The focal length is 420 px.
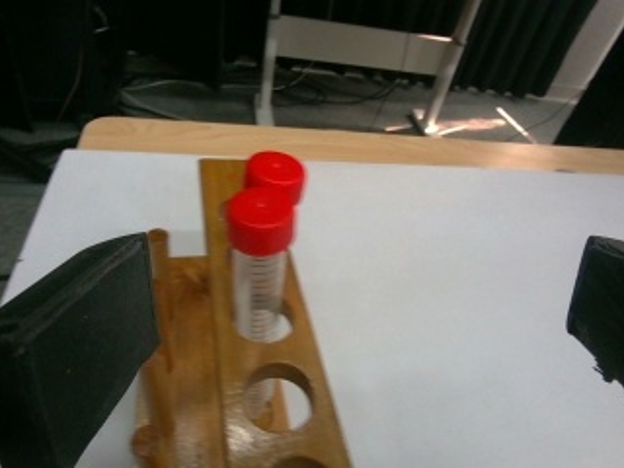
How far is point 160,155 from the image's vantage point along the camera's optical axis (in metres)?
0.364

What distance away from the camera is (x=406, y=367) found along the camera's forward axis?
0.811 feet

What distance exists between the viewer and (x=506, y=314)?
11.57 inches

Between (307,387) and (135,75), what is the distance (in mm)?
2003

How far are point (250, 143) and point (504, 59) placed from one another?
2.284 meters

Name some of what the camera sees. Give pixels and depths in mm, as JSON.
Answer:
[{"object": "rack", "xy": [273, 400], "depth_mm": 205}]

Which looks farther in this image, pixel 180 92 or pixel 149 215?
pixel 180 92

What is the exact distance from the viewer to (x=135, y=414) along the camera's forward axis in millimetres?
192

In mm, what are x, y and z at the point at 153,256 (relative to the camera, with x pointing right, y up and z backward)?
(-71, -10, -192)

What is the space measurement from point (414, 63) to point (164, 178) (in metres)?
1.628

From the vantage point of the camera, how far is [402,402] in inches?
9.05

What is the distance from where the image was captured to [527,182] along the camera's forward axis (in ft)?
1.450

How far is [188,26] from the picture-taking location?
1533 millimetres

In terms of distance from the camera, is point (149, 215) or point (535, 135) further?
point (535, 135)

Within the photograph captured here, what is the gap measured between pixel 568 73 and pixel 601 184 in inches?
97.92

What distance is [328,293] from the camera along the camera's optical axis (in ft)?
0.918

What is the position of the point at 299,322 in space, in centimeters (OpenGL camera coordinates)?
(-0.4, -3.2, -15.3)
